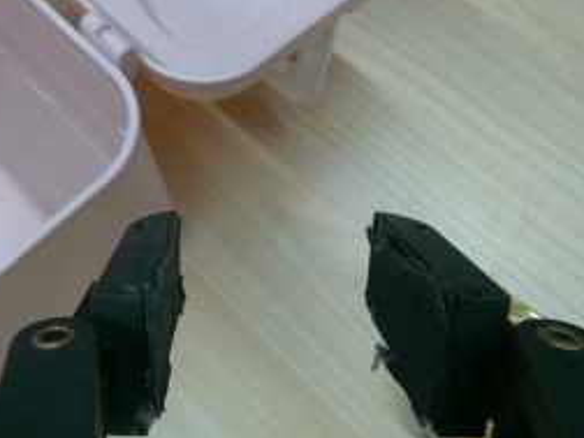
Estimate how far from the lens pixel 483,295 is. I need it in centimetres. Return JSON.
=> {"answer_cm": 7.4}
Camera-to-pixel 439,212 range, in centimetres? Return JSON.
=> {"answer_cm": 27.9}
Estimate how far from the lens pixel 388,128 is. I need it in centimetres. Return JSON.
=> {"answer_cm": 29.2}
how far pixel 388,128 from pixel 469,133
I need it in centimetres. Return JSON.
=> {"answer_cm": 4.5}
